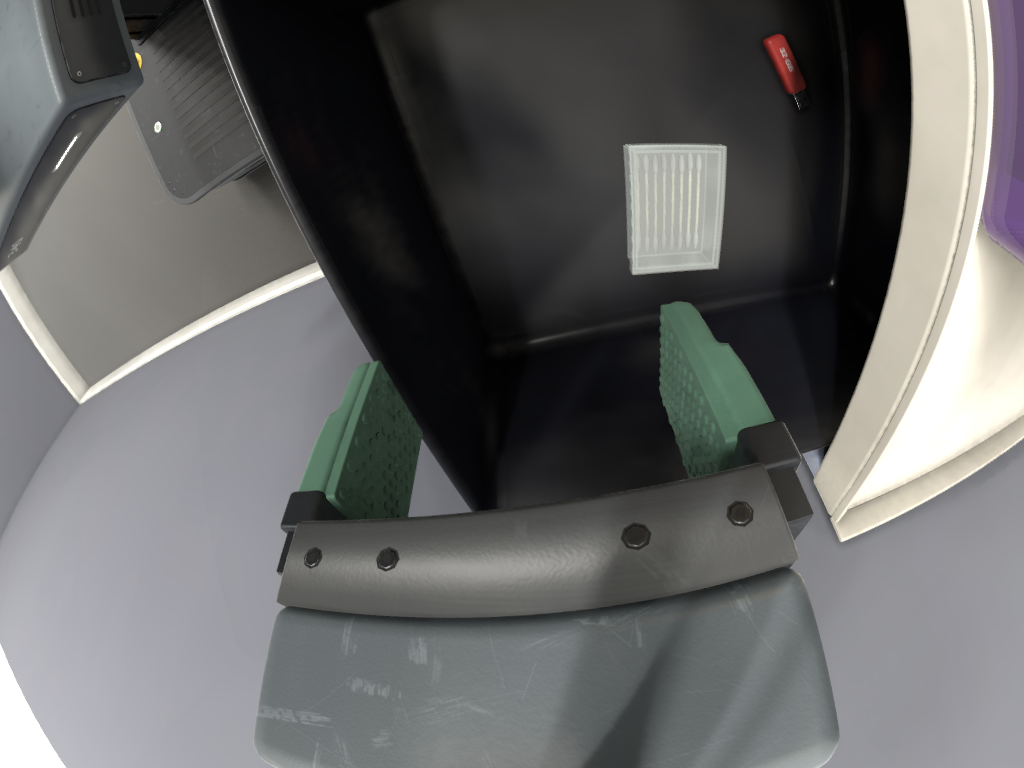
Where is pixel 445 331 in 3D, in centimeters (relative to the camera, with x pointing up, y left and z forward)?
(3.1, 3.9, 23.4)

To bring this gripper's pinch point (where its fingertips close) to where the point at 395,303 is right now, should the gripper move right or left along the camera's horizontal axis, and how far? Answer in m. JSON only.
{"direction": "left", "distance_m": 0.056}

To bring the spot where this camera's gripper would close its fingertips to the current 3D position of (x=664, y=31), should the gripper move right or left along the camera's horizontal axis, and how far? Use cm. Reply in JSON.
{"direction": "right", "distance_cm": 9.2}

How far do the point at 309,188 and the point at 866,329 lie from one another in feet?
1.263

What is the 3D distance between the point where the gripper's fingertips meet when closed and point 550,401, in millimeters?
155

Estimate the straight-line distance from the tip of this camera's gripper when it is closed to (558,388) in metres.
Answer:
0.163

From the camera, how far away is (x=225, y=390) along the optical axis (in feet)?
1.826

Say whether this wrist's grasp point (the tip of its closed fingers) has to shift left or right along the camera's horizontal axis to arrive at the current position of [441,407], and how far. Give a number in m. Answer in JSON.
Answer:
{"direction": "left", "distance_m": 0.041}

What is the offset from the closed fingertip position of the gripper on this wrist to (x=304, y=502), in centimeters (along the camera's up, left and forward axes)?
(-3.1, 5.5, -4.5)

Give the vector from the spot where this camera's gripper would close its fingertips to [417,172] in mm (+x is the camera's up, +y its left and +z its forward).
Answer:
(136, 67, 102)

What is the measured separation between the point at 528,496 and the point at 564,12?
30.0cm

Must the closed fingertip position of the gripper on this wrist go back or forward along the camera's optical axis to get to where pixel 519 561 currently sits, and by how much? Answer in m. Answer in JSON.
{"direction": "back", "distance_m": 0.071}

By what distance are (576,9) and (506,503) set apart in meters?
0.309

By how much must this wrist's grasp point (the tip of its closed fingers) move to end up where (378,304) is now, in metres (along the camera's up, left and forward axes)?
(0.030, 0.059, 0.022)

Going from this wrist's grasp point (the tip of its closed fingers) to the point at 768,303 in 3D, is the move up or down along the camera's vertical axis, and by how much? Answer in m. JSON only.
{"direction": "up", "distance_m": 0.068}

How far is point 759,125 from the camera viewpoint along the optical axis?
0.677 ft

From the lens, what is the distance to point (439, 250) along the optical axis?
0.829ft

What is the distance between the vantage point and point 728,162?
9.01 inches

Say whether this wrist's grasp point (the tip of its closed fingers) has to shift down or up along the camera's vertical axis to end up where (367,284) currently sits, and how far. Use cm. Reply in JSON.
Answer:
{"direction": "up", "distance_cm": 3.6}

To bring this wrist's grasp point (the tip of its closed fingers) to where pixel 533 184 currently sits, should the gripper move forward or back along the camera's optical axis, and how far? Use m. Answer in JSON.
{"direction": "forward", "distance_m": 0.118}
